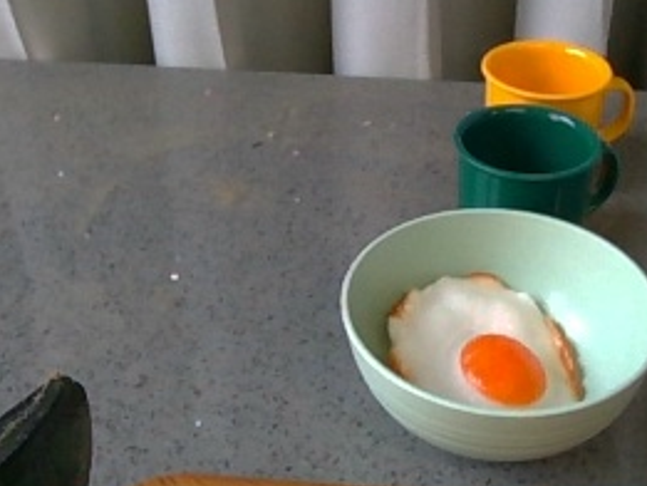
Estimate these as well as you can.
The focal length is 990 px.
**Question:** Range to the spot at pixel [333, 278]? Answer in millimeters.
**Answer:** 503 mm

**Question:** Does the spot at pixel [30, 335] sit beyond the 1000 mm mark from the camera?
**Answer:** no

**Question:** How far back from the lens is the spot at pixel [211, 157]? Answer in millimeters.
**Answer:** 612 mm

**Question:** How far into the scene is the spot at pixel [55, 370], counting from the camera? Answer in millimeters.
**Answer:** 454 mm

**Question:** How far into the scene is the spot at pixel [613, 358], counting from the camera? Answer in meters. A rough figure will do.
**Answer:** 0.40 m

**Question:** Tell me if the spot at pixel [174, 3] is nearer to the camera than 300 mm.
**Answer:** no

